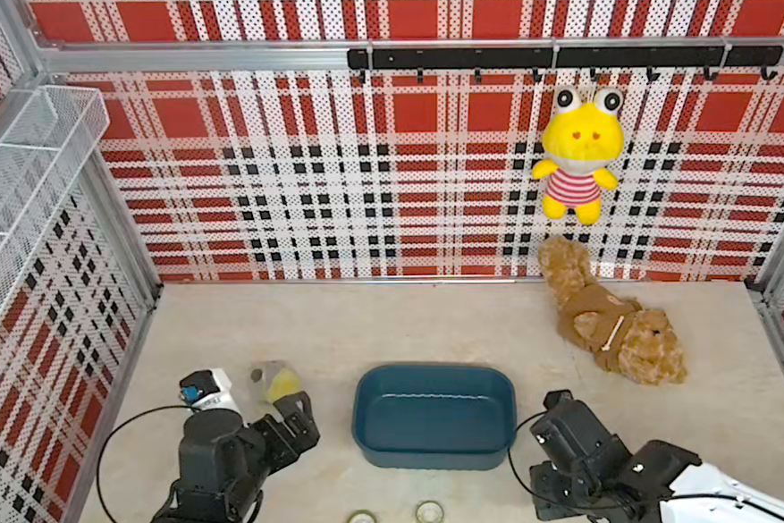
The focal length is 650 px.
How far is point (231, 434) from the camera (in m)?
0.628
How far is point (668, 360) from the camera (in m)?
1.012
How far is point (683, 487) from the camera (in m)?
0.573
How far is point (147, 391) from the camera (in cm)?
110.8
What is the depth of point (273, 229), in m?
1.207
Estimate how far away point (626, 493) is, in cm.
59.8
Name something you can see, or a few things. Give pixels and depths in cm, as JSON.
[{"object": "yellow tape roll two", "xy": [429, 516], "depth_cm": 93.9}, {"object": "brown teddy bear plush", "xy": [630, 341], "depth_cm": 103.7}, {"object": "teal plastic storage box", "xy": [418, 417], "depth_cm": 105.8}]
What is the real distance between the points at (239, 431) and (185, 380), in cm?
13.7
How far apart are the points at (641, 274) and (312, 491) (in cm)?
74.9
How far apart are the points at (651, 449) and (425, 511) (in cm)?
41.0
